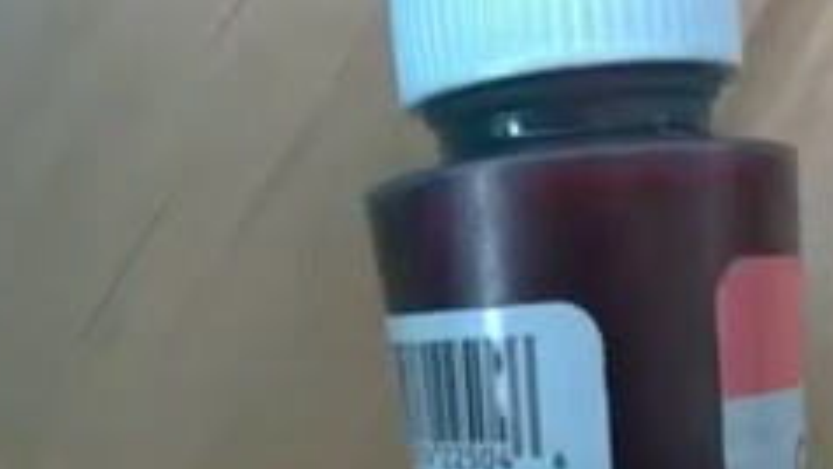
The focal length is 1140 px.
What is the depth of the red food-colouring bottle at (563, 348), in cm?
7.9
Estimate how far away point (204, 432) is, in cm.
10.9
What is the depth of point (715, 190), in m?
0.075
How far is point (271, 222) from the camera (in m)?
0.108
